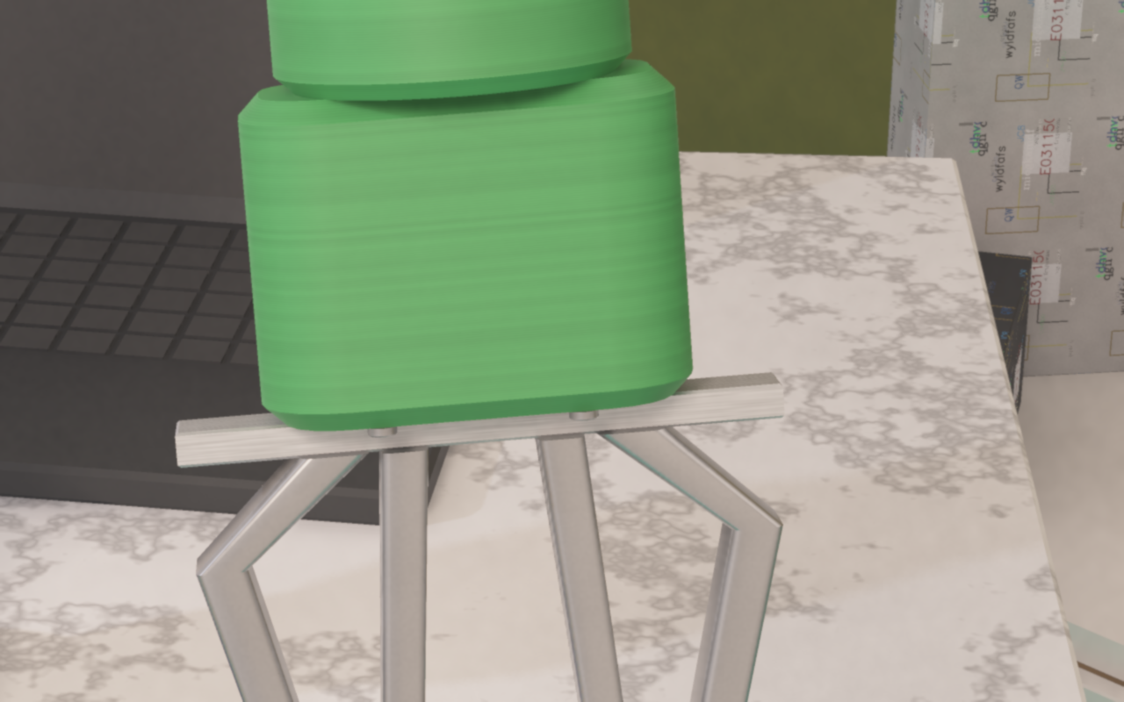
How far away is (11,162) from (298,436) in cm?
73.6

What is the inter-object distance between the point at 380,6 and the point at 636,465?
610mm

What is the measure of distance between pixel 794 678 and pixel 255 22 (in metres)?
0.372

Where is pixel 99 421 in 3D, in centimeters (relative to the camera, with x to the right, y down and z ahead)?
(-14.4, 2.2, 123.4)

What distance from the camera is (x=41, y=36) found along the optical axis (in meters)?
1.384

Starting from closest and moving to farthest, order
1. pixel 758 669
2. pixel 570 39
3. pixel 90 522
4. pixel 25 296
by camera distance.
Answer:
1. pixel 570 39
2. pixel 758 669
3. pixel 90 522
4. pixel 25 296

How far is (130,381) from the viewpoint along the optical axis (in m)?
1.262

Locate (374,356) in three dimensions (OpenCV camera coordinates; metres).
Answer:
(-0.031, 0.001, 0.658)

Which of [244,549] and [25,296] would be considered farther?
[25,296]

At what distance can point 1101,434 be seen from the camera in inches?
71.79

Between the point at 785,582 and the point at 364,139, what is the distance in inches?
21.22

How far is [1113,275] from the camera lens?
1.866m

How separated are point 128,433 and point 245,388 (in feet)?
0.159

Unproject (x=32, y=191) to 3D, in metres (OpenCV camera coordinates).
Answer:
(-0.186, -0.056, 1.391)

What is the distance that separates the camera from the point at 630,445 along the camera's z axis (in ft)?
2.218

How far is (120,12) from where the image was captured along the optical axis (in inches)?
54.33

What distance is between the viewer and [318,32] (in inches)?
25.51

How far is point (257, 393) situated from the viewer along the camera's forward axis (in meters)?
1.256

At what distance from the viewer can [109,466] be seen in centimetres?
120.5

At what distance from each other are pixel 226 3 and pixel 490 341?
0.734 metres

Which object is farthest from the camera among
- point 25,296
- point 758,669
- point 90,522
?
point 25,296

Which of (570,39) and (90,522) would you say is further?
(90,522)
